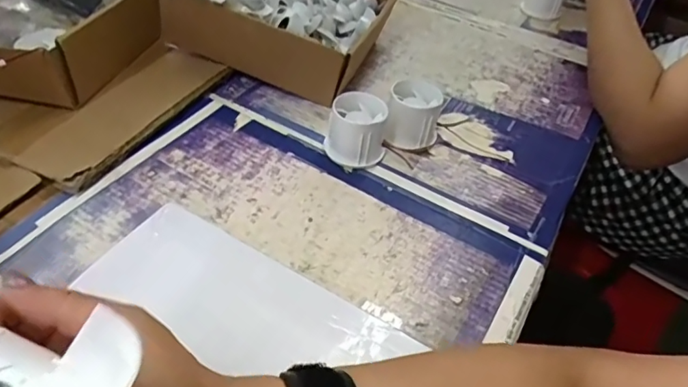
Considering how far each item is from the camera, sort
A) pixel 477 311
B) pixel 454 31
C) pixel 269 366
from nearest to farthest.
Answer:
pixel 269 366 → pixel 477 311 → pixel 454 31

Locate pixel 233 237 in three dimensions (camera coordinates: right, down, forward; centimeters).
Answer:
(-8.9, 3.5, 41.6)

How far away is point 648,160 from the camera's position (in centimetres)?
56.6

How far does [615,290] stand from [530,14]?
1.414 feet

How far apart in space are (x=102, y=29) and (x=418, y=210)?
343mm

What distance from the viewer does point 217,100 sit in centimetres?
53.6

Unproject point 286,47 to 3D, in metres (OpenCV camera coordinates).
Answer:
(-0.058, -0.147, 0.517)

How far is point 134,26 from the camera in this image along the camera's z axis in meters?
0.524

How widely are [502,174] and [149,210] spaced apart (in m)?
0.324

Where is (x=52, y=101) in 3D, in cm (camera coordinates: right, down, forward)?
(-27.5, -8.7, 48.8)

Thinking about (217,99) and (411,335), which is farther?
(217,99)

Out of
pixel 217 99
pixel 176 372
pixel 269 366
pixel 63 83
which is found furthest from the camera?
pixel 217 99

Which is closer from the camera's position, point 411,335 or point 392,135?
point 411,335

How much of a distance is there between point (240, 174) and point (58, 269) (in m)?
0.163

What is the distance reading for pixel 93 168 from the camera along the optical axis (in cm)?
43.8

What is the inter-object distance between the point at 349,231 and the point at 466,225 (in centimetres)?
10.3

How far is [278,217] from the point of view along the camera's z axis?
1.430 feet

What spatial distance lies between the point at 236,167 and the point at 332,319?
17.8 centimetres

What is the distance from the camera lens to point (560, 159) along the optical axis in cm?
52.7

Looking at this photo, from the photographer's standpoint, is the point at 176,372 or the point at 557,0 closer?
the point at 176,372

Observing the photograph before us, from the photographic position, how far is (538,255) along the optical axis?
434 millimetres

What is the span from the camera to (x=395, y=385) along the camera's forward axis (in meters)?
0.274

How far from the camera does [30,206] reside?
1.388ft
